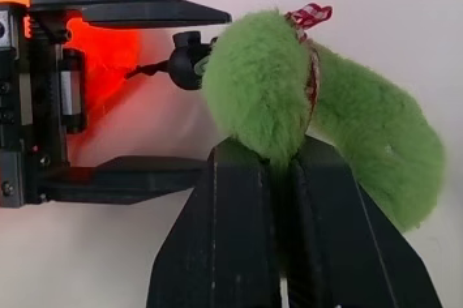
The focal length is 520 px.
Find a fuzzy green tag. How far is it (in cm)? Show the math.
Pixel: (326, 112)
Edge pixels: (220, 35), (443, 181)
Size in pixels = sqrt((443 - 220)**2 + (181 - 35)**2) = 267 px
Actual size ~ 5.6 cm
Depth = focal length * actual size / size in pixels = 520 * 5.6 / 267 = 10.9 cm
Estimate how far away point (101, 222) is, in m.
0.217
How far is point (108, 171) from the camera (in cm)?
19.0
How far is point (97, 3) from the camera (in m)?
0.180
